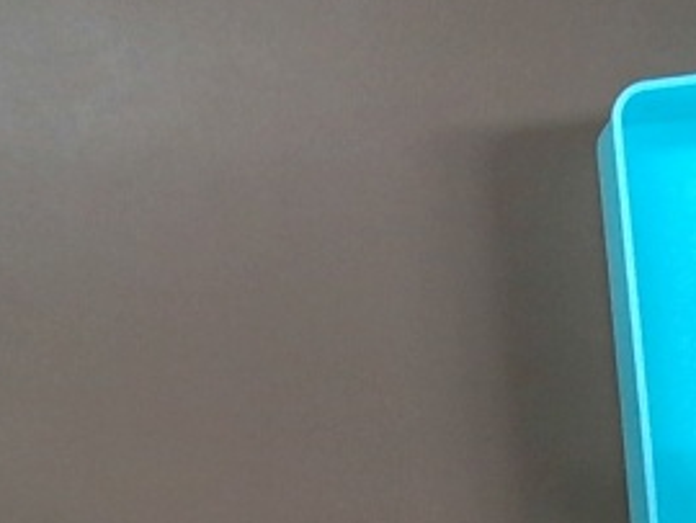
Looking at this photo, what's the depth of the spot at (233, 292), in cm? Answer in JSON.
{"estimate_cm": 55.1}
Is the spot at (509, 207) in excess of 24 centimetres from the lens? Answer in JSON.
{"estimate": true}
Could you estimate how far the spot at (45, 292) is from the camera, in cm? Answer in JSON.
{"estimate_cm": 56.0}
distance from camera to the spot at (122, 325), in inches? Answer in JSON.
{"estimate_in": 21.9}
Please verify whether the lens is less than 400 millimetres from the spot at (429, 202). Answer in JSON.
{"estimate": false}
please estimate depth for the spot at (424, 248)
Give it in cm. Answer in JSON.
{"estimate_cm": 54.2}
